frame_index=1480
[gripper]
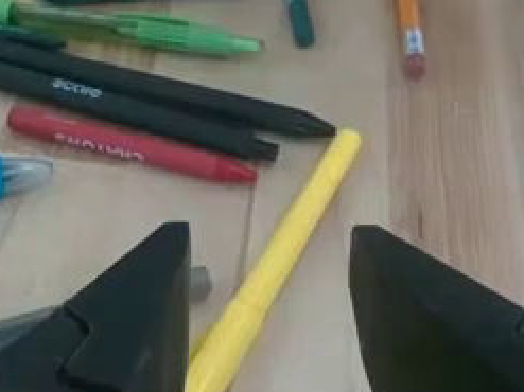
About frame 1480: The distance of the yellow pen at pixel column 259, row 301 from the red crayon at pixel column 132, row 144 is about 6.9 centimeters.
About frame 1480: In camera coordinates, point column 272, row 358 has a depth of 19.9 centimeters.
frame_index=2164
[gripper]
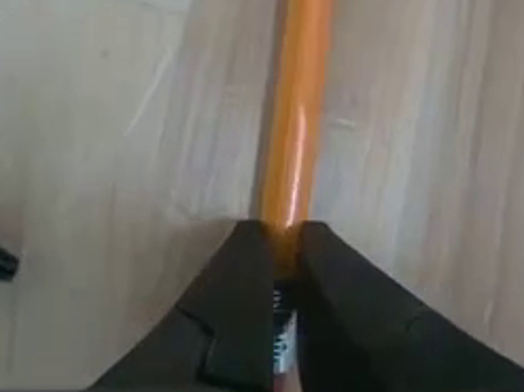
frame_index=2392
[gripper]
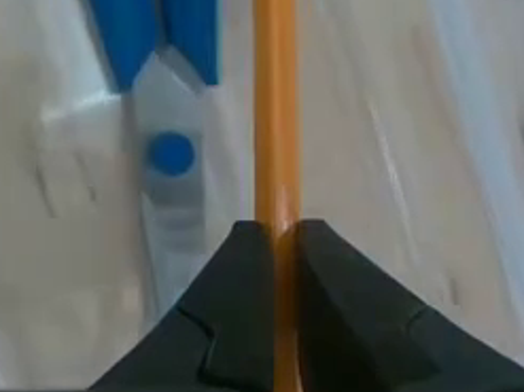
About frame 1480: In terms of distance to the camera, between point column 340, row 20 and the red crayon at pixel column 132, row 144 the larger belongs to point column 340, row 20.
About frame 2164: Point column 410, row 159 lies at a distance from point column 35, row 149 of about 6.3 centimeters.
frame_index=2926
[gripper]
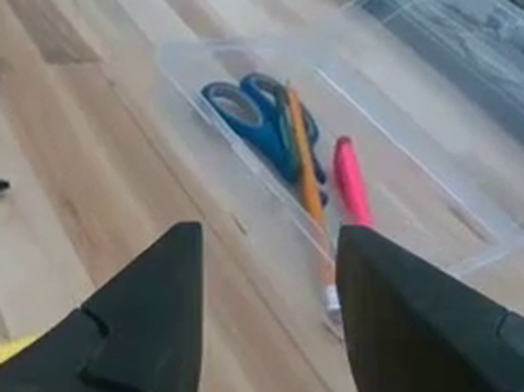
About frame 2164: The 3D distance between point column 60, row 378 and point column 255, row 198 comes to 4.1 centimeters.
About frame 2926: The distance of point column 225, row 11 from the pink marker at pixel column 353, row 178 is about 22.7 centimeters.
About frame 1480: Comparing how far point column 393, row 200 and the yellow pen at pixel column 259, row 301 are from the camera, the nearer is the yellow pen at pixel column 259, row 301.
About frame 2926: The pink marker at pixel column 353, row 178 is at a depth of 42.1 centimeters.
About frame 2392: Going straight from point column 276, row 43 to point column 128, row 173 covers 6.4 centimeters.
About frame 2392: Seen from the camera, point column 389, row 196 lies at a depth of 19.5 centimeters.
